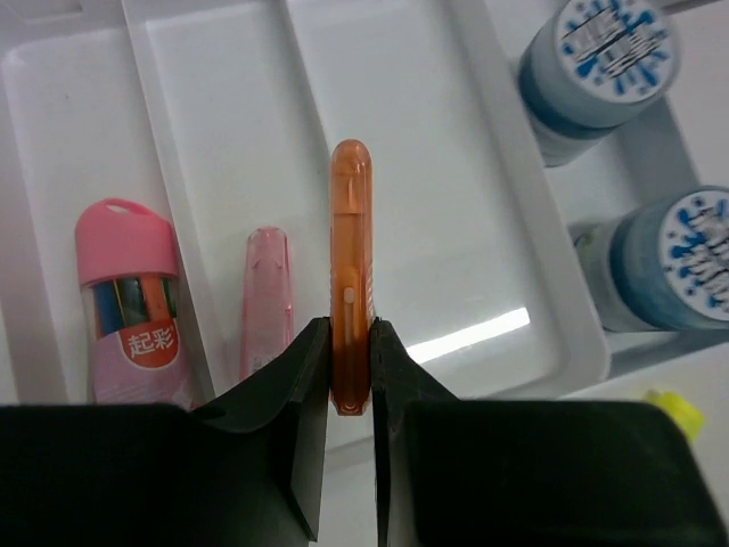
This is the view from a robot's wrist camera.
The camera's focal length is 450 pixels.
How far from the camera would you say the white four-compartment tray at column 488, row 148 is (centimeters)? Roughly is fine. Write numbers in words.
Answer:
Twenty-six centimetres
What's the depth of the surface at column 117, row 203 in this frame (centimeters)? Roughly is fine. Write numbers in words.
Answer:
Twenty centimetres
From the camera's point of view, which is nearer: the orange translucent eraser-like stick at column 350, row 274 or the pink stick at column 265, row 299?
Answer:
The orange translucent eraser-like stick
